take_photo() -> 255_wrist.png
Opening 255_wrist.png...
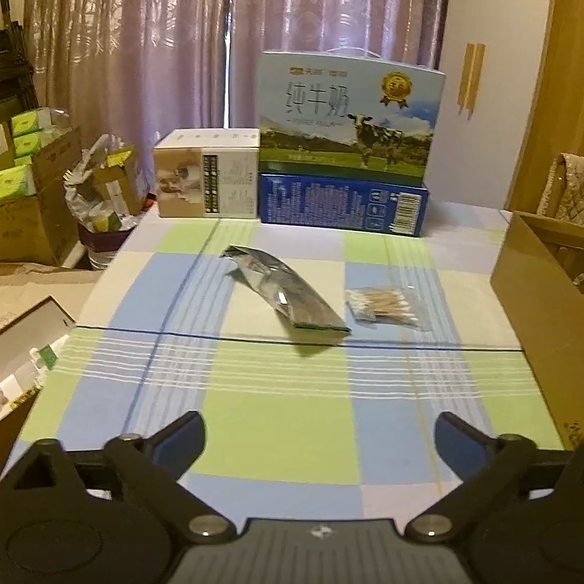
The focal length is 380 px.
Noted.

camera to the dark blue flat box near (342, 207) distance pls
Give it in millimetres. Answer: 613 mm
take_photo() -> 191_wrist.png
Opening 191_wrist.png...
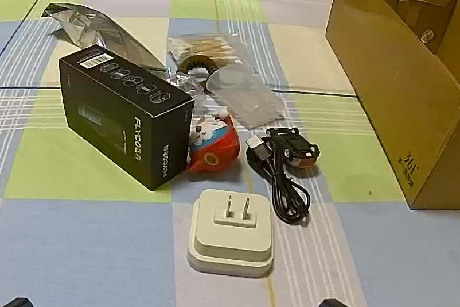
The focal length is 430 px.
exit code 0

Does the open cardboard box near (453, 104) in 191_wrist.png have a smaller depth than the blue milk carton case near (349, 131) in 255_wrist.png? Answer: Yes
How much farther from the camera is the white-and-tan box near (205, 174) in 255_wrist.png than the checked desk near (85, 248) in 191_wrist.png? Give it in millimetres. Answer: 245 mm
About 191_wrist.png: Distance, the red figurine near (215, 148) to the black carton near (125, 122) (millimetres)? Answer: 78 mm
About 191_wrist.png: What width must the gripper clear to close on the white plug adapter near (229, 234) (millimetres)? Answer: 62 mm
